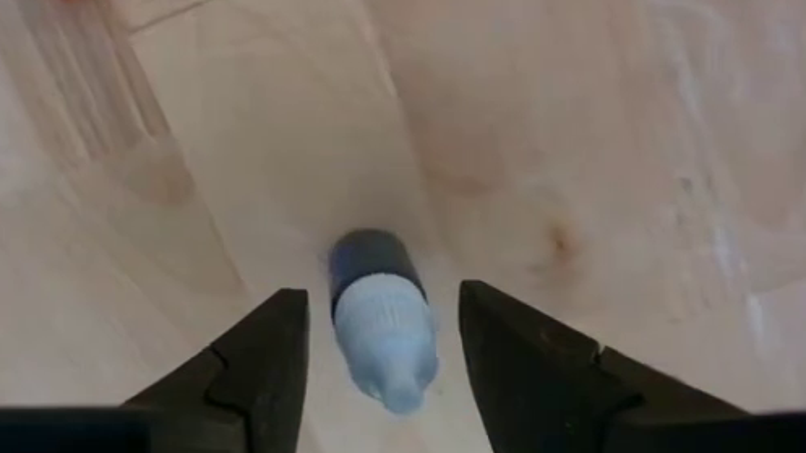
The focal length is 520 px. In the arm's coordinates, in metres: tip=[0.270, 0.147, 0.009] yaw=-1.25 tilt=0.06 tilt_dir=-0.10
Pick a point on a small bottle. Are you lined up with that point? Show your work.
Small bottle: at (381, 307)
Going straight down, the gripper lands at: (386, 298)
Error right in the picture ≈ -0.003 m
Error up in the picture ≈ 0.004 m
Picture right, in the arm's axes = (cos(yaw), sin(yaw)) = (cos(-1.25), sin(-1.25)) = (0.315, -0.949)
Picture up, in the arm's axes = (-sin(yaw), cos(yaw)) = (0.949, 0.315)
Move = error right * picture right + error up * picture up = -0.003 * (0.315, -0.949) + 0.004 * (0.949, 0.315) = (0.003, 0.004) m
Target = tip + move = (0.270, 0.147) + (0.003, 0.004) = (0.273, 0.151) m
Distance to move = sqrt(0.003^2 + 0.004^2) = 0.005 m
Lined up (within 0.02 m)? 0.005 < 0.02, so yes
